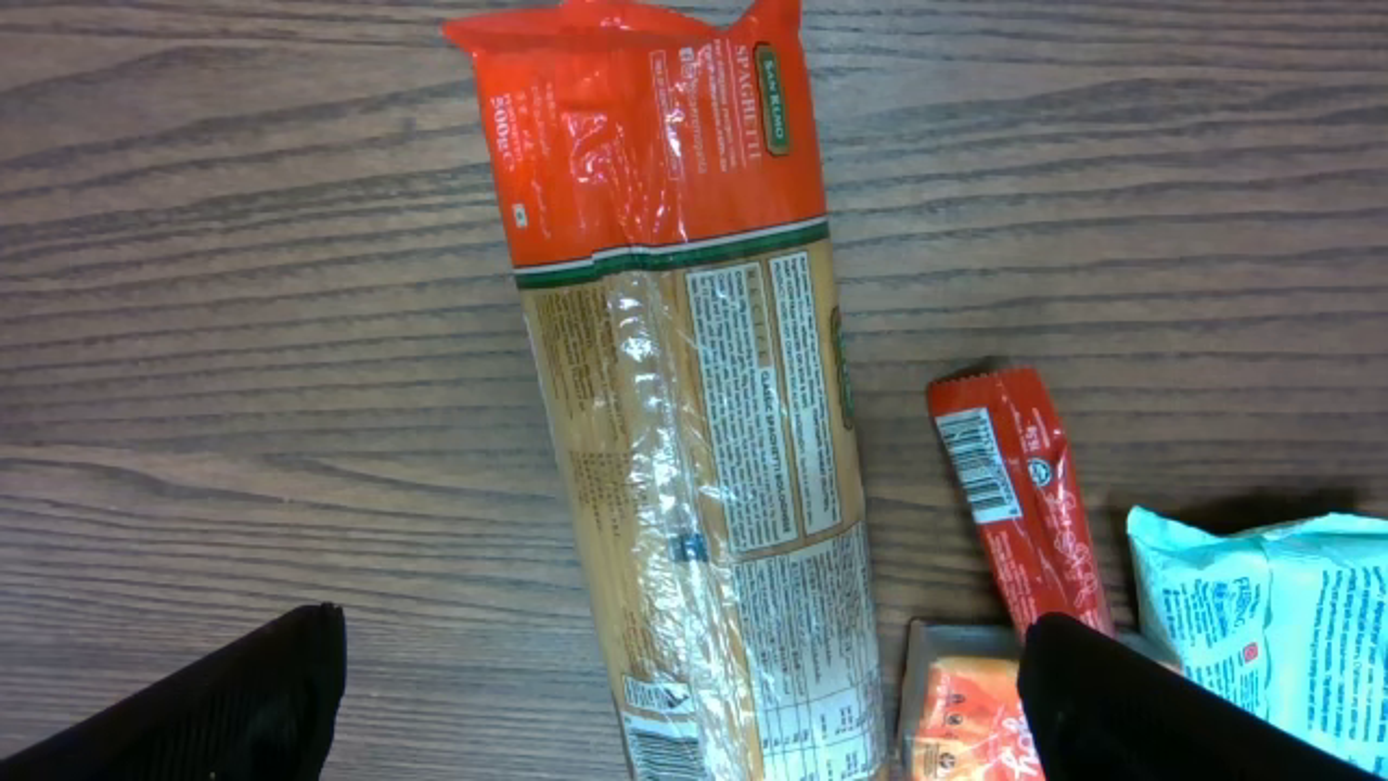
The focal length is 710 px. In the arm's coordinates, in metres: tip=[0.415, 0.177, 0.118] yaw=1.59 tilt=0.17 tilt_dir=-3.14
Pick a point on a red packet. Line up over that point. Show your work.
Red packet: pixel (994, 415)
Going straight down, the gripper lands at: (688, 440)
Offset right in the picture ≈ 0.085 m
Offset up in the picture ≈ 0.001 m
Picture right, in the arm's axes = (cos(yaw), sin(yaw)) = (cos(1.59), sin(1.59)) = (-0.019, 1.000)
Picture up, in the arm's axes = (-sin(yaw), cos(yaw)) = (-1.000, -0.019)
Move = offset right · picture right + offset up · picture up = 0.085 · (-0.019, 1.000) + 0.001 · (-1.000, -0.019) = (-0.003, 0.085) m
Target = tip + move = (0.415, 0.177) + (-0.003, 0.085) = (0.412, 0.262) m
Distance to move = √((-0.003)² + 0.085²) = 0.085 m
Lined up before moving (within 0.02 m)? 0.085 ≥ 0.02, so no
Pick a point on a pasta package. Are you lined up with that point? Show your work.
Pasta package: pixel (647, 111)
Going straight down, the gripper lands at: (688, 440)
Offset right in the picture ≈ -0.010 m
Offset up in the picture ≈ 0.077 m
Picture right, in the arm's axes = (cos(yaw), sin(yaw)) = (cos(1.59), sin(1.59)) = (-0.019, 1.000)
Picture up, in the arm's axes = (-sin(yaw), cos(yaw)) = (-1.000, -0.019)
Move = offset right · picture right + offset up · picture up = -0.010 · (-0.019, 1.000) + 0.077 · (-1.000, -0.019) = (-0.077, -0.011) m
Target = tip + move = (0.415, 0.177) + (-0.077, -0.011) = (0.338, 0.166) m
Distance to move = √((-0.077)² + (-0.011)²) = 0.078 m
Lined up (within 0.02 m)? 0.078 ≥ 0.02, so no
